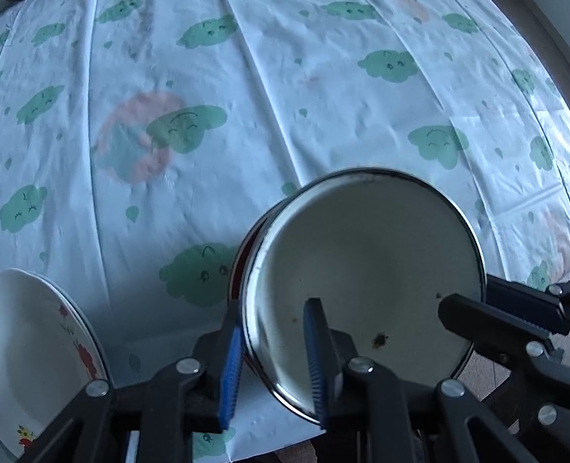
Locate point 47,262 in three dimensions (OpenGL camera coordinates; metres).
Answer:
(-0.204, -0.027, -0.202)

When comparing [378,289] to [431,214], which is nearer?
[431,214]

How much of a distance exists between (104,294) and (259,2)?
1.095 ft

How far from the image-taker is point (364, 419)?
0.06 meters

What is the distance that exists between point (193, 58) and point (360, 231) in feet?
0.76

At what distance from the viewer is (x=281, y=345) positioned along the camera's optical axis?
13.0cm

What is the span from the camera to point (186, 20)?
258 mm

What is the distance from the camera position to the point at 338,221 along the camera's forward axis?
135mm

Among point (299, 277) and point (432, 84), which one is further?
point (432, 84)

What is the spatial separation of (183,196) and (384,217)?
0.15m

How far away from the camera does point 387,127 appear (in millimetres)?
248

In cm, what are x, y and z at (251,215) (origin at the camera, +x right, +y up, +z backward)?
(-2.5, 1.2, -22.3)

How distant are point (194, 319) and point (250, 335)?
115mm

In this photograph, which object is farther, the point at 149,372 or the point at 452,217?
the point at 149,372

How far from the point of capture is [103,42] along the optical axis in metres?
0.25

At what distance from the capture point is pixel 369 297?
0.474 feet

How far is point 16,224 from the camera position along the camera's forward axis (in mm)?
204
